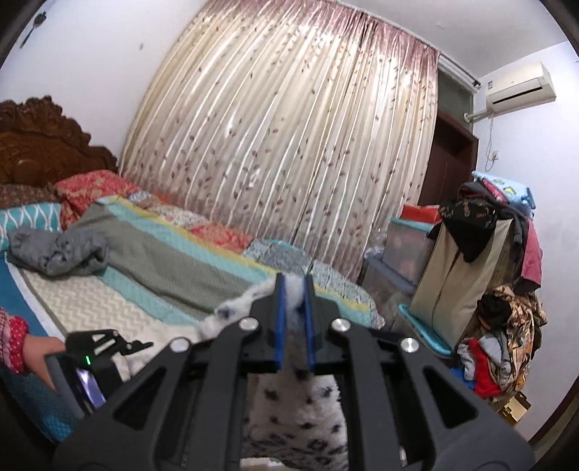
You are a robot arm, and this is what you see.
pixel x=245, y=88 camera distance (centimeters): 129.9
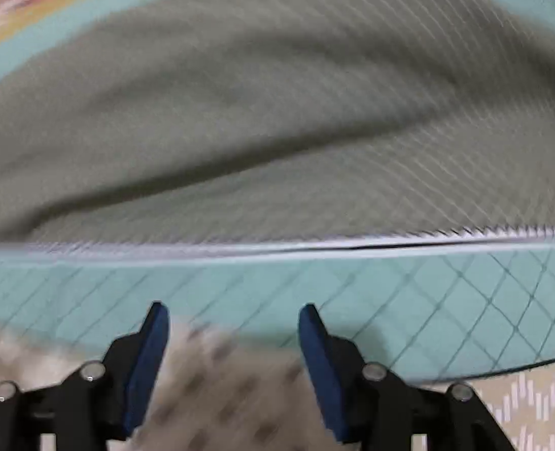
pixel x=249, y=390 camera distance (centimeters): 12.5
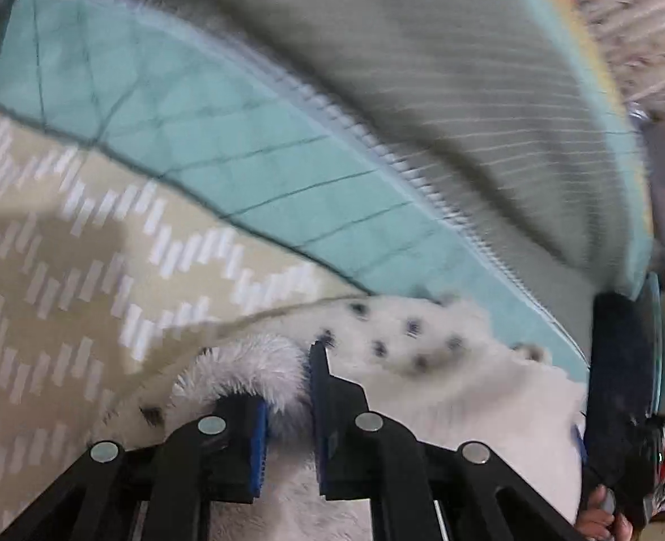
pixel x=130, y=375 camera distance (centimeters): 11.3
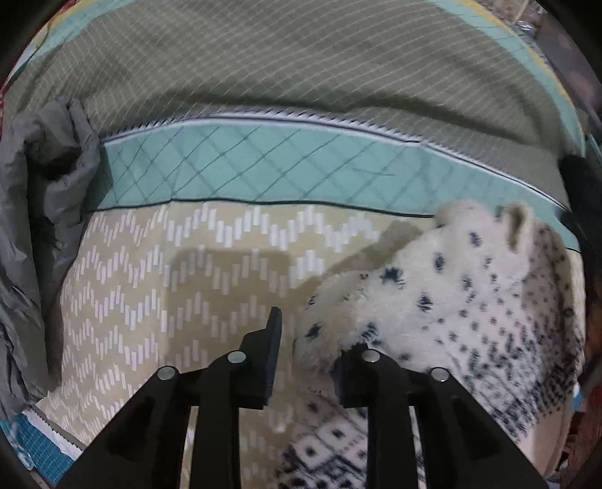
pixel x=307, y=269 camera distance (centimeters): 18.1
